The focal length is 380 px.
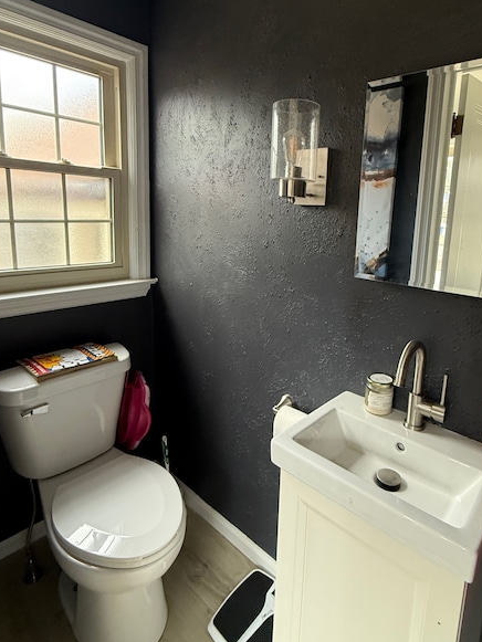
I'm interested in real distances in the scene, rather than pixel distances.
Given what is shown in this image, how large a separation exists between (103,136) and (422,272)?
1.51 meters

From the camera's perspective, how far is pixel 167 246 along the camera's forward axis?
1.81m

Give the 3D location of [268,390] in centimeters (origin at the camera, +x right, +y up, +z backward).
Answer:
(11, -25, -148)

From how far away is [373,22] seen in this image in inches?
35.9

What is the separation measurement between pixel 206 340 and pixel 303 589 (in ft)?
3.10

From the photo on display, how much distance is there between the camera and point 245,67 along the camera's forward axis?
125cm

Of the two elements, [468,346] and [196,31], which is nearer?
[468,346]

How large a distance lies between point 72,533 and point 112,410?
470 millimetres

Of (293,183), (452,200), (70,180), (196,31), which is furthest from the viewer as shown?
(70,180)

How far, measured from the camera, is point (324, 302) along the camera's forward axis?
121cm

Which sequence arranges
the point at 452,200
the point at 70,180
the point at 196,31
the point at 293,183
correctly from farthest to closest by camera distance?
the point at 70,180 > the point at 196,31 > the point at 293,183 > the point at 452,200

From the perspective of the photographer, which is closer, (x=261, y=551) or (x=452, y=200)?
(x=452, y=200)

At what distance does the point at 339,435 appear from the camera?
44.4 inches

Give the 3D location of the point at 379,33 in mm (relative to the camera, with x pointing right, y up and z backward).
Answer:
(373, 776, -906)

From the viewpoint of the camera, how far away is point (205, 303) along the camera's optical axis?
1.67 meters

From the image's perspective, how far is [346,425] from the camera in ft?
3.68

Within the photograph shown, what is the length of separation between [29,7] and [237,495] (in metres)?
2.05

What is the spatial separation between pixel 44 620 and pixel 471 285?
1.82 metres

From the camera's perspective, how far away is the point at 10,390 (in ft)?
4.66

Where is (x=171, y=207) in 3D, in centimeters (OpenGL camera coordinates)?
(-30, 53, -173)

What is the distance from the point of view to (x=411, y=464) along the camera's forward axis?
1.00 metres

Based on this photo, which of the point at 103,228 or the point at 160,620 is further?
the point at 103,228

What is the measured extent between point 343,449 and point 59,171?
1522 millimetres
